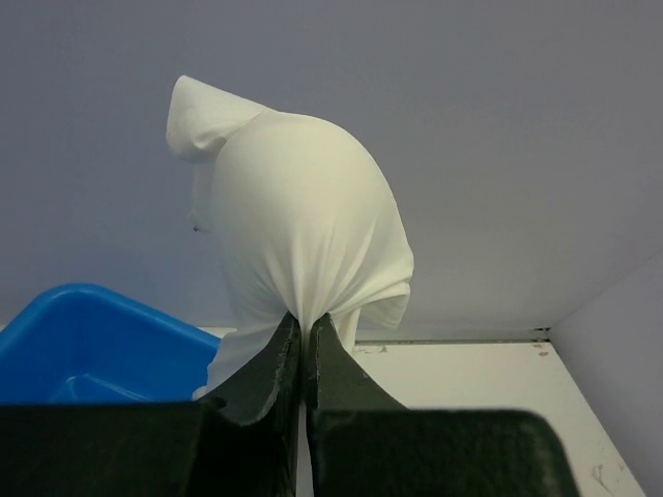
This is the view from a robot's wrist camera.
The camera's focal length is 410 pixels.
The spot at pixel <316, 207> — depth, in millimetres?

134 mm

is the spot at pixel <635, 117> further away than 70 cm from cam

no

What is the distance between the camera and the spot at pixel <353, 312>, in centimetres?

15.3 cm

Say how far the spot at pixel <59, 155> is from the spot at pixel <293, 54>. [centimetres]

20.4 cm

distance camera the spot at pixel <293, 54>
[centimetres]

30.0 cm

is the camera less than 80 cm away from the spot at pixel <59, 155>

yes

